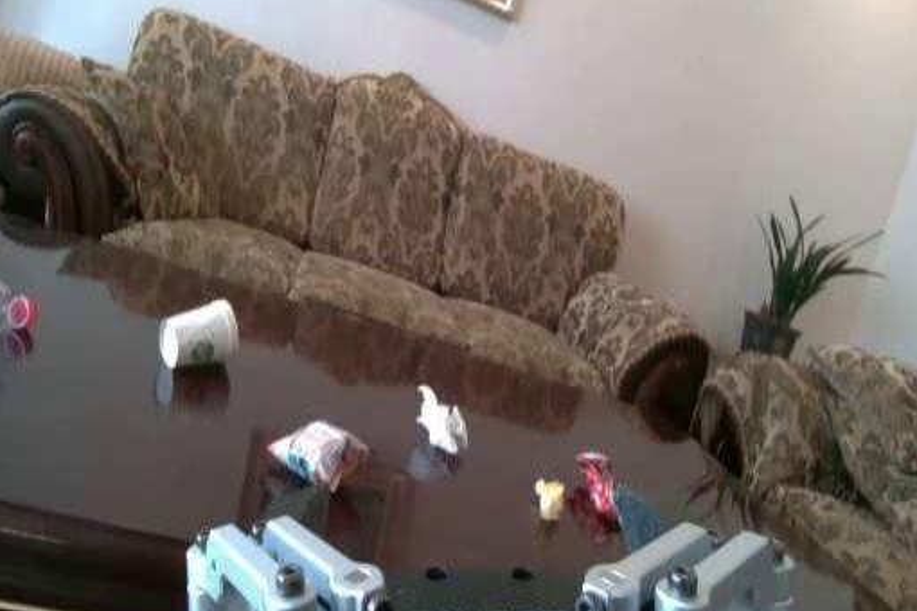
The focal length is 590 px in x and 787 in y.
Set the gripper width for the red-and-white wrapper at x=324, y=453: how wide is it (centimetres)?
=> 7.7 cm.
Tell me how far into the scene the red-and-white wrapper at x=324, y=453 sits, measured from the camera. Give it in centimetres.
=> 70.8 cm.
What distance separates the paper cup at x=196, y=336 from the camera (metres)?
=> 0.875 m.
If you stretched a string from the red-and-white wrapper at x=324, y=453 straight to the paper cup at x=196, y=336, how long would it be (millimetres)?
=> 296 mm.
